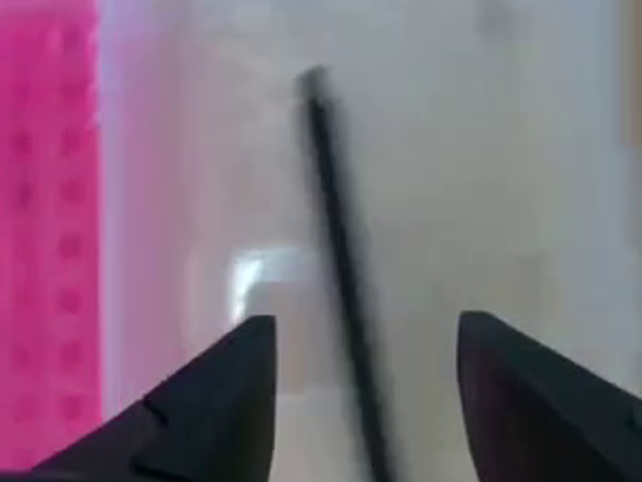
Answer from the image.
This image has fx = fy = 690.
> Estimate how far from the lens the surface at (269, 377) is.
a: 38 millimeters
b: 59 millimeters
c: 25 millimeters
d: 92 millimeters
d: 92 millimeters
> Estimate how far from the lens the surface at (571, 180) is.
a: 47 millimeters
b: 406 millimeters
c: 198 millimeters
d: 96 millimeters
c: 198 millimeters
> Estimate how far from the lens the surface at (39, 387) is.
a: 895 millimeters
b: 217 millimeters
c: 1818 millimeters
d: 441 millimeters
b: 217 millimeters
> Estimate how far from the lens the surface at (611, 425) is.
a: 115 millimeters
b: 192 millimeters
c: 69 millimeters
c: 69 millimeters
> Estimate how far from the lens the surface at (379, 328) is.
a: 878 millimeters
b: 98 millimeters
c: 203 millimeters
d: 422 millimeters
c: 203 millimeters
